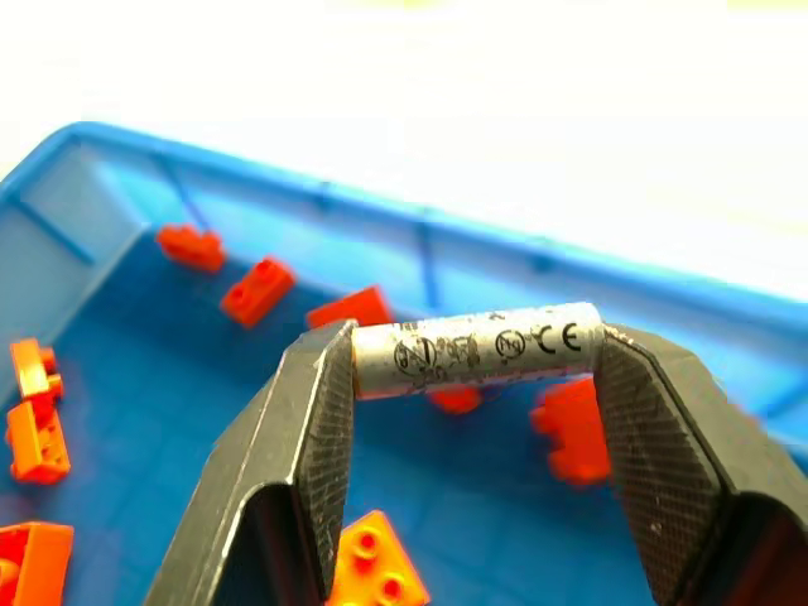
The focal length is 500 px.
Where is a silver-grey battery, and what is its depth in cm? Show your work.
Pixel: (514, 346)
Edges: (474, 315), (482, 384)
Size in the image = √((482 - 474)² + (384 - 315)²) = 69 px
True size ≈ 1.4 cm
Distance from the camera = focal length × true size / size in the image = 500 × 1.4 / 69 = 10.1 cm
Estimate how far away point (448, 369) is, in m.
0.10
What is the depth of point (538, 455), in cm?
17.1
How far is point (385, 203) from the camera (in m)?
0.17
